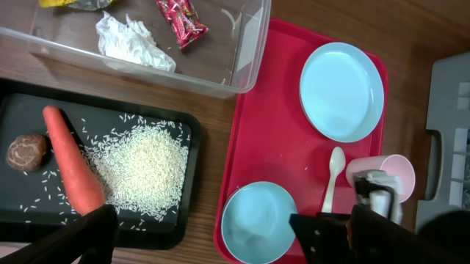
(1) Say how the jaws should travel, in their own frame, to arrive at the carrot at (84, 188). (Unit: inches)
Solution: The TCP reaches the carrot at (84, 188) after a tool-frame translation of 7.4 in to the left, 4.7 in down and 6.4 in forward.
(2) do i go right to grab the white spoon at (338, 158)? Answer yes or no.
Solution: yes
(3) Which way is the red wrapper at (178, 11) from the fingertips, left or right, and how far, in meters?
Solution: 0.084 m to the left to line up with the red wrapper at (178, 11).
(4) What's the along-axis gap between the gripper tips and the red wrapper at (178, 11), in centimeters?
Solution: Still 32.2 cm.
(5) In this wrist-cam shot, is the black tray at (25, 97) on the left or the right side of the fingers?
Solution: I'm going with left.
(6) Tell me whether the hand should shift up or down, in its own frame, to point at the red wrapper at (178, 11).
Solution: For pointing at the red wrapper at (178, 11), the required vertical shift in the tool frame is up.
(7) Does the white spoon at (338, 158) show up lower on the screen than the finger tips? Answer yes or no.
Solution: No.
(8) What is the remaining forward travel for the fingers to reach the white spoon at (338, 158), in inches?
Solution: Roughly 11.9 in.
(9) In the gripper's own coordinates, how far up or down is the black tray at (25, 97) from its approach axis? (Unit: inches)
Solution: In the tool frame, the vertical correction needed to align with the black tray at (25, 97) is 0.9 in down.
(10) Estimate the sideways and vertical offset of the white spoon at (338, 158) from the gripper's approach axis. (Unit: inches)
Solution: Aligning the claw with the white spoon at (338, 158) in gripper coordinates takes 7.5 in to the right and 6.4 in down.
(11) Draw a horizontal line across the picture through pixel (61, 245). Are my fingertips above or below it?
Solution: The fingertips appear above pixel (61, 245) in the picture.
